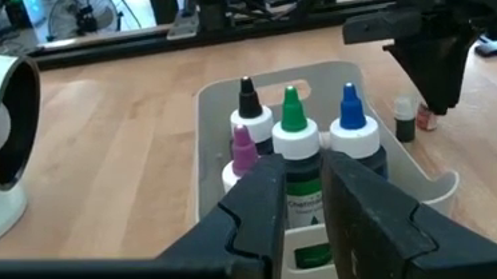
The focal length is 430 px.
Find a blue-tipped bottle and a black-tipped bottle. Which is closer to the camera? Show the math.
Blue-tipped bottle: pixel (354, 130), depth: about 24.3 cm
Black-tipped bottle: pixel (253, 115), depth: about 26.9 cm
Compare the depths: 24.3 < 26.9
Closer to the camera: blue-tipped bottle
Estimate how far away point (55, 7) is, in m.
3.426
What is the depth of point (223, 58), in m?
0.672
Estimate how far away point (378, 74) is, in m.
0.540
